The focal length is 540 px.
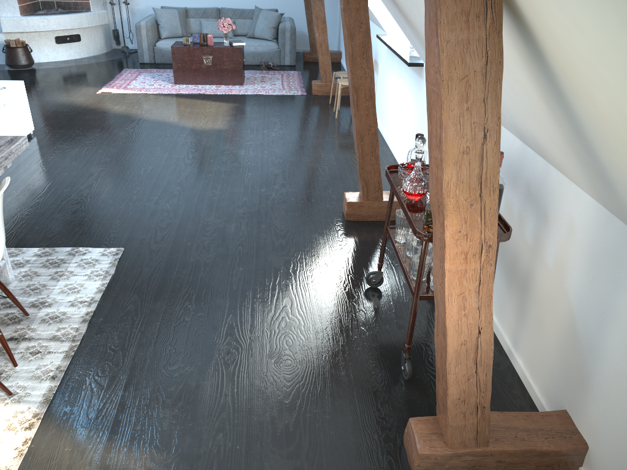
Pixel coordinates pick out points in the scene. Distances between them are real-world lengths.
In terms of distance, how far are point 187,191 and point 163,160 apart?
73 cm

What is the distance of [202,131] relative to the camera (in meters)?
5.50

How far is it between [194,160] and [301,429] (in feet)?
10.4

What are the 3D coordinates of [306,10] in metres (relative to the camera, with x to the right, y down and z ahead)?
(-0.11, -3.54, 8.56)

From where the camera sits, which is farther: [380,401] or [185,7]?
[185,7]

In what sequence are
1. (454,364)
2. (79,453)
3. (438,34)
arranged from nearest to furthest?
(438,34), (454,364), (79,453)

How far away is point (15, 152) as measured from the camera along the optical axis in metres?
2.73

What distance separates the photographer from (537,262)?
2315 mm

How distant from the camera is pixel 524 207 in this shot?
244 cm

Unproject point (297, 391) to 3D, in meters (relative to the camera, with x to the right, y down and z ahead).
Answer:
(-0.07, 0.68, 2.35)

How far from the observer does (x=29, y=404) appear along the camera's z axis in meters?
2.24

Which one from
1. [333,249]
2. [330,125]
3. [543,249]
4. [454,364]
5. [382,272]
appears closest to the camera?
[454,364]

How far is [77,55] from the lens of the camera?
28.3ft

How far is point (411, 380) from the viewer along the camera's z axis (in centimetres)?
243

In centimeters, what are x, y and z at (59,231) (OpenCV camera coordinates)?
(-167, -2, 357)

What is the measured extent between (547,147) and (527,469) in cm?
119

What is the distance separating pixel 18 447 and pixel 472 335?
172 cm

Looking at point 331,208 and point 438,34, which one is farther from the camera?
point 331,208

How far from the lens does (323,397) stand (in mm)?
2328

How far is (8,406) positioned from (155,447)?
0.67 m

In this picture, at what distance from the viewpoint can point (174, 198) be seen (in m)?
4.07

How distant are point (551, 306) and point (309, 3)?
24.6ft

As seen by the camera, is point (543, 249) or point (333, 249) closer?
point (543, 249)
